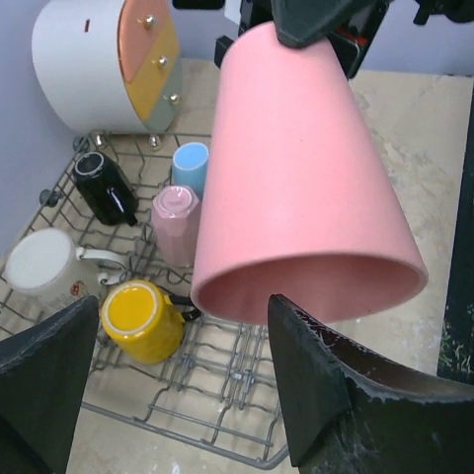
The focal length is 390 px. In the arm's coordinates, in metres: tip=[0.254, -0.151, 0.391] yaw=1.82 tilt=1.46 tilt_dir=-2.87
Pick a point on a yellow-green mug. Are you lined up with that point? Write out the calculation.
Yellow-green mug: at (142, 318)
Where the gripper would land, going straight down: (265, 445)
Offset right in the picture: about -0.127 m
Offset up in the picture: about 0.129 m
Picture right, in the arm's axes = (cos(yaw), sin(yaw)) = (cos(1.82), sin(1.82)) = (-0.247, 0.969)
Picture up, in the arm's axes = (-sin(yaw), cos(yaw)) = (-0.969, -0.247)
Move = offset right * picture right + offset up * picture up = -0.127 * (-0.247, 0.969) + 0.129 * (-0.969, -0.247) = (-0.094, -0.155) m
Target = tip + move = (0.254, -0.151) + (-0.094, -0.155) = (0.160, -0.306) m
Length of the move = sqrt((-0.094)^2 + (-0.155)^2) = 0.181 m
Lined up (within 0.02 m)? 0.181 >= 0.02, so no
